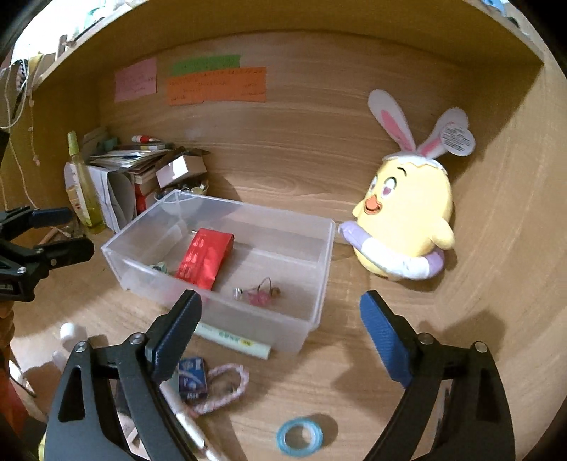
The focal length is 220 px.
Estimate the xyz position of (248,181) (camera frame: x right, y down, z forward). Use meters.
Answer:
(-0.060, -0.104, 0.409)

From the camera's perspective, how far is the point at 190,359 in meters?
0.18

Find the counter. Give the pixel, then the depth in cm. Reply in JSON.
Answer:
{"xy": [347, 362], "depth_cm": 19.8}

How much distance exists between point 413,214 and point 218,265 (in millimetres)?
250

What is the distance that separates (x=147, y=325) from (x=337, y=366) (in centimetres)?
22.2

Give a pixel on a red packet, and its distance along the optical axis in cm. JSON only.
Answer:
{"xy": [206, 259], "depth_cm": 28.3}

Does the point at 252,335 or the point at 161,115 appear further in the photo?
the point at 161,115

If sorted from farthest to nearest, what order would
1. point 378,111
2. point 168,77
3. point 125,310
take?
point 168,77 → point 378,111 → point 125,310

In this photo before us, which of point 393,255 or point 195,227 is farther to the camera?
point 195,227

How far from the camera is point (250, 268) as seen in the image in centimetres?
30.6

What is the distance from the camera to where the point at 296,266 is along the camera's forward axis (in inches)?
12.31

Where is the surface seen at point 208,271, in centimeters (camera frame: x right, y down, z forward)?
(-9.3, 4.6, 27.2)

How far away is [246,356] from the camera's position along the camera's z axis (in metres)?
0.20

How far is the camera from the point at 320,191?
1.279 ft

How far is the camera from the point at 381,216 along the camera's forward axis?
24.9 cm

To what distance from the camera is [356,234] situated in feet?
0.85

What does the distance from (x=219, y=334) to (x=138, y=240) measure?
0.17 metres

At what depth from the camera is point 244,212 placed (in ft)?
1.00

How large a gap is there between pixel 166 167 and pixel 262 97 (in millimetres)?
208
